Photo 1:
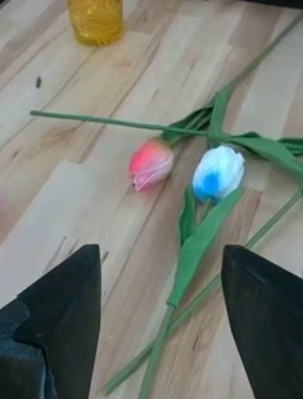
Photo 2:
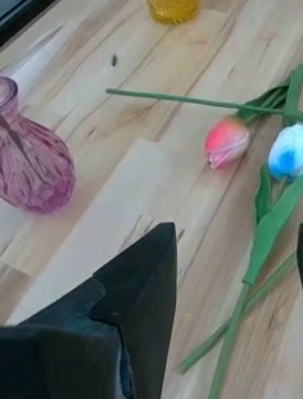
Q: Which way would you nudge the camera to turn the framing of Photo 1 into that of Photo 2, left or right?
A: left
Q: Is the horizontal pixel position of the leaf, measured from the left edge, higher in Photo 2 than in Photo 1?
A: yes
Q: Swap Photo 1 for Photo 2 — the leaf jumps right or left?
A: right
